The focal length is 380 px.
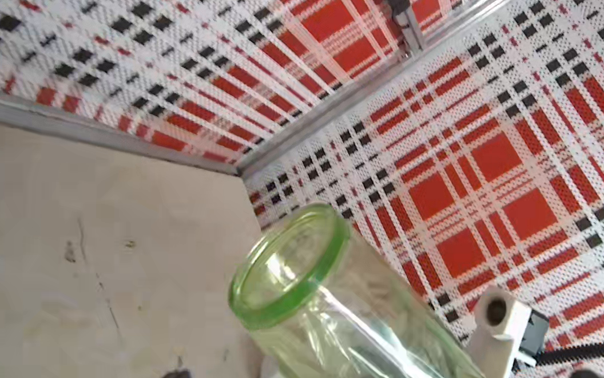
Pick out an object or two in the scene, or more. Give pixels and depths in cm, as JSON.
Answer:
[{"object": "tumbler", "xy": [356, 357], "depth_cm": 15.5}]

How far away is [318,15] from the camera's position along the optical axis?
1.959ft

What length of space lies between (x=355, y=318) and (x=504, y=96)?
2.190ft

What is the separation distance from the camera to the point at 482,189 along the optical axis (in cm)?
67.8

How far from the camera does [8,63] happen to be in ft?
1.74

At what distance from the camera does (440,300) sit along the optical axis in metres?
0.70

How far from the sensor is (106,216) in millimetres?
550

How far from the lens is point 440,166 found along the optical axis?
2.361 feet

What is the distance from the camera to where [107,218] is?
0.55 meters

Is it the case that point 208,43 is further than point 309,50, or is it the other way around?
point 309,50

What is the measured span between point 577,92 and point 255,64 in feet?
1.87

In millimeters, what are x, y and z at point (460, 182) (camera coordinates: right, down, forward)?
(307, -12, 699)

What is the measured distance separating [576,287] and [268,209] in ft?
2.06

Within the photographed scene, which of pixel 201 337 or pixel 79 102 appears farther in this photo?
pixel 79 102

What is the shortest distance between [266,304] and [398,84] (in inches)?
27.45

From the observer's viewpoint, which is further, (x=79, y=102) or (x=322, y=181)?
(x=322, y=181)

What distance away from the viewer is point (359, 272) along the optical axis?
164 mm

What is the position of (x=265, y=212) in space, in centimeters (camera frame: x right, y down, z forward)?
(-7.1, 4.8, 90.1)
